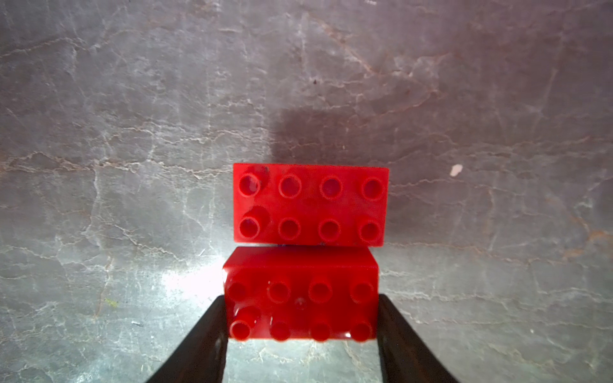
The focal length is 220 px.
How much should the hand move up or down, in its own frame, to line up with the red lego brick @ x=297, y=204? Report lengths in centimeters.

Up 4.4cm.

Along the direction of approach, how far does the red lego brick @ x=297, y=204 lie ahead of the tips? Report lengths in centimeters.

Roughly 1.2cm.

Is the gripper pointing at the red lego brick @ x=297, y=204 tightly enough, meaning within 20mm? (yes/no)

No.

